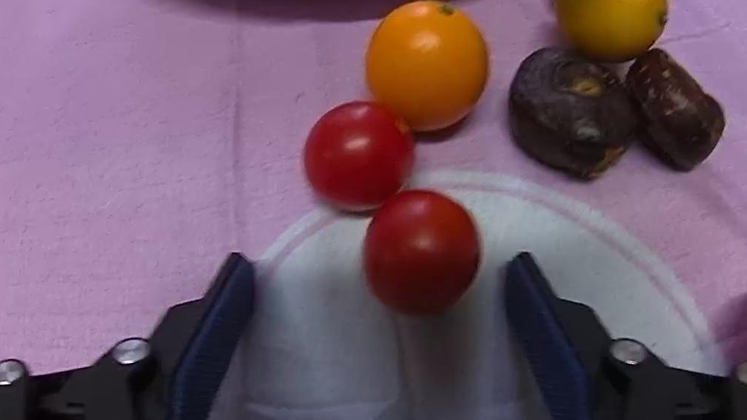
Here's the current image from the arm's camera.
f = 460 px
Q1. If a robot asked for the item further left, in the camera's view, chose wrongly, which did it take, the yellow fruit @ <613, 12> or the red tomato @ <420, 240>?
A1. the yellow fruit

Q2. If the image were flipped only top to bottom, which side of the yellow fruit @ <613, 12> would the red tomato @ <420, 240> be on, left or right?
A2. left

